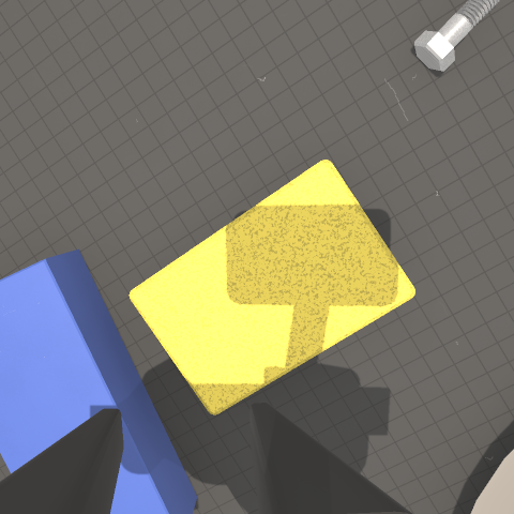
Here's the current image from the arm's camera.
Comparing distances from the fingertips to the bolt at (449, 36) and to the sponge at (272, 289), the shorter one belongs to the sponge.
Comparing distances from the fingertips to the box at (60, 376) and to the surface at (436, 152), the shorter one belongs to the box at (60, 376).
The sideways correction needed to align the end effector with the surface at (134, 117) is 27mm to the left.
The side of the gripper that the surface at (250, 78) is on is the right.
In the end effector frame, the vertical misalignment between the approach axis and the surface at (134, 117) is 101mm up.
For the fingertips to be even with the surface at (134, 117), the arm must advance 104mm.
